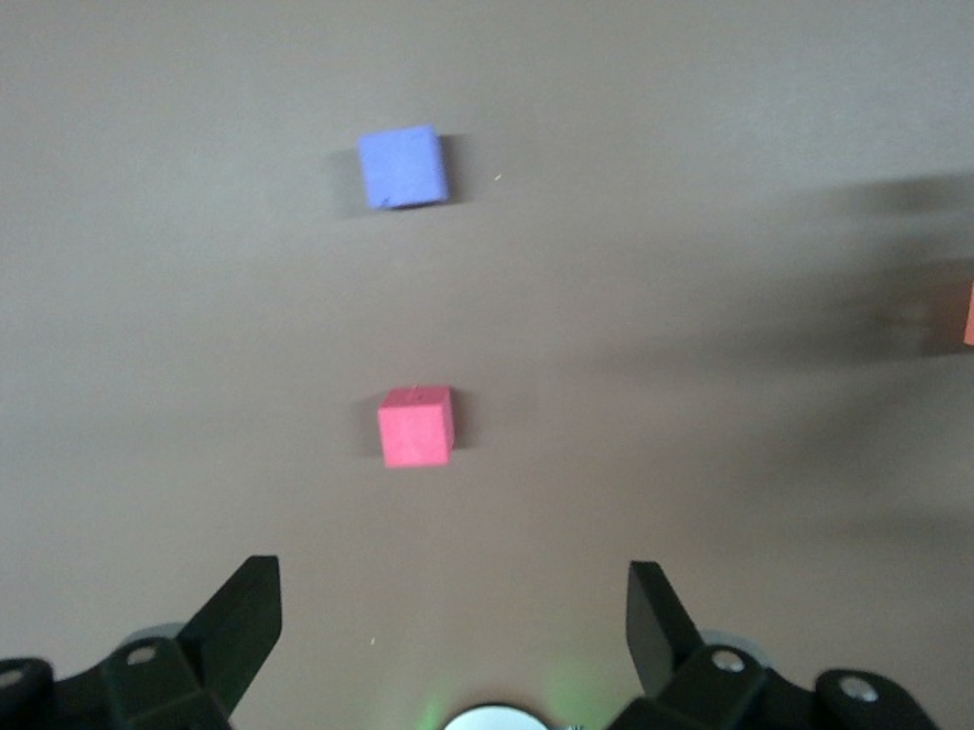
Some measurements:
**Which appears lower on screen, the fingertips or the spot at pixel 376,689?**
The spot at pixel 376,689.

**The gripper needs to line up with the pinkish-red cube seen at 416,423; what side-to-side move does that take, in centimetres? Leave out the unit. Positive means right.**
-6.0

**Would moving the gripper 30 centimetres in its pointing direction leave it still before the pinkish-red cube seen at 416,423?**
Yes.

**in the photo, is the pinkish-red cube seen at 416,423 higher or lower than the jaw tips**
Higher.

